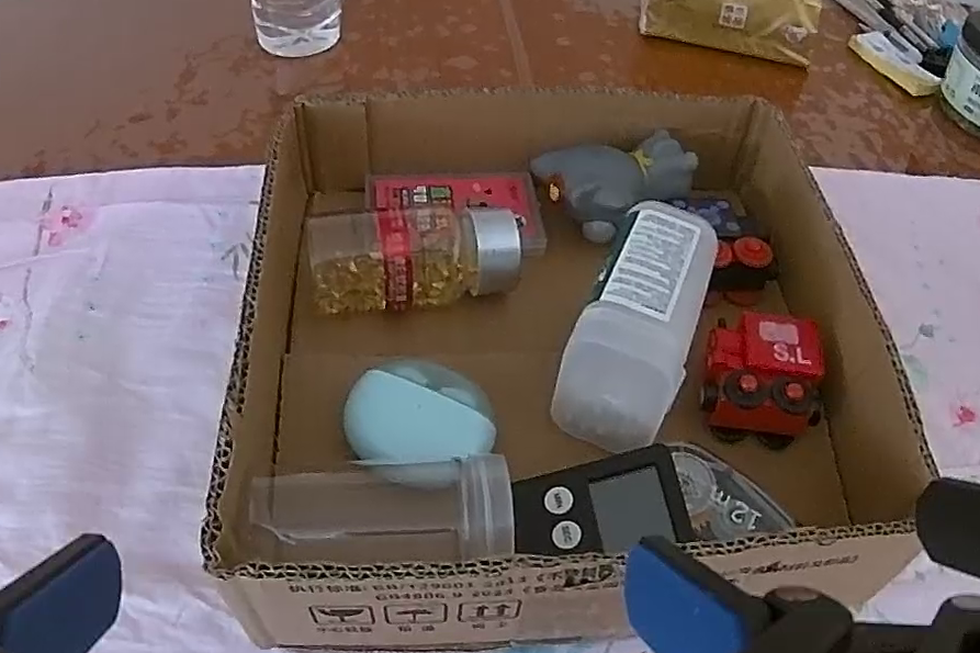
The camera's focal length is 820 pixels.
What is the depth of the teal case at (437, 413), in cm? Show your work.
Actual size ≈ 5.7 cm
Endpoints: (341, 413), (492, 413)
Apparent size = 492 − 341 = 151 px
Distance = focal length × actual size / apparent size = 820 × 5.7 / 151 = 31.0 cm
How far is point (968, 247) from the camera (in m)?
0.402
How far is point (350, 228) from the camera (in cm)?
34.2
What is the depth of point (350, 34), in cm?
55.1
